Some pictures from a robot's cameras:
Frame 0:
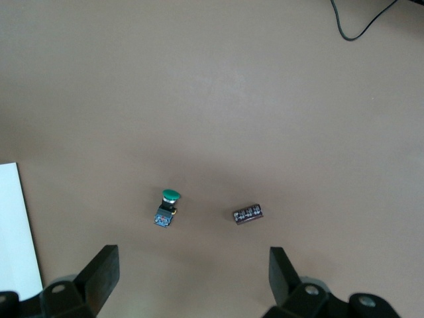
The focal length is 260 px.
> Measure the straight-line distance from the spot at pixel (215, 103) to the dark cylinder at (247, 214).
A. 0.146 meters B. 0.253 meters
B
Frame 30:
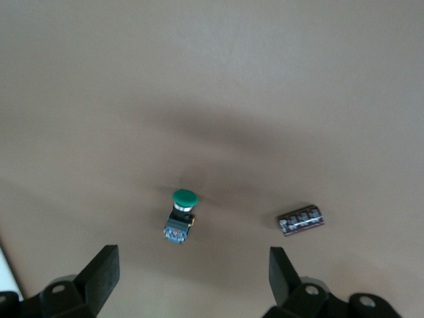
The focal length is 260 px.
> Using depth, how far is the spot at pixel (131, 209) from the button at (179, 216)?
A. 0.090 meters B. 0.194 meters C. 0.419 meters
A
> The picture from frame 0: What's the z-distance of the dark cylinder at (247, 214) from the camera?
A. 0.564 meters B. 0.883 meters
A
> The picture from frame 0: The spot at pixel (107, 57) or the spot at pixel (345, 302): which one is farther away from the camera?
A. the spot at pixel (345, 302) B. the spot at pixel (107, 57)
B
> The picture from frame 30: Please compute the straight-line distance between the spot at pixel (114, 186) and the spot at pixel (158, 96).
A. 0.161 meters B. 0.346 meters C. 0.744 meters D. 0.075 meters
A
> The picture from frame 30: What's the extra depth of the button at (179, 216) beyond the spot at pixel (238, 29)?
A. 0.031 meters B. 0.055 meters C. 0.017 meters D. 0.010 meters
B
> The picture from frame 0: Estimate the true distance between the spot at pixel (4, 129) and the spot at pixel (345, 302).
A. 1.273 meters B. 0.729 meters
B
